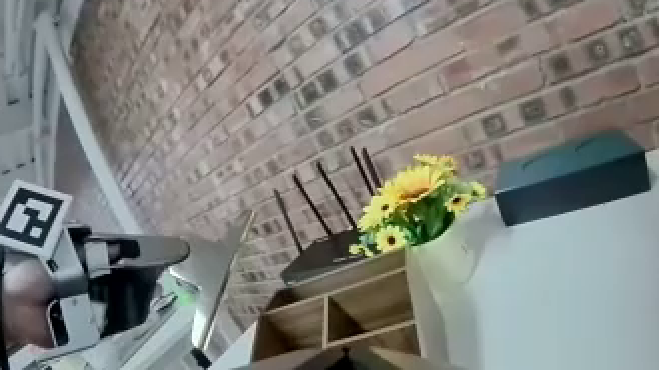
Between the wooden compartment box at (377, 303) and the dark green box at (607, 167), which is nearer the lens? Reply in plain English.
The wooden compartment box is the nearer one.

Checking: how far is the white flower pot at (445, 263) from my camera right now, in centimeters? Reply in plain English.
Around 40.4 cm.

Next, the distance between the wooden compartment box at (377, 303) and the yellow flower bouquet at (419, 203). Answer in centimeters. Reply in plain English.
It comes to 16.1 cm.

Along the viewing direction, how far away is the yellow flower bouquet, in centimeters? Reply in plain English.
Roughly 41.2 cm.

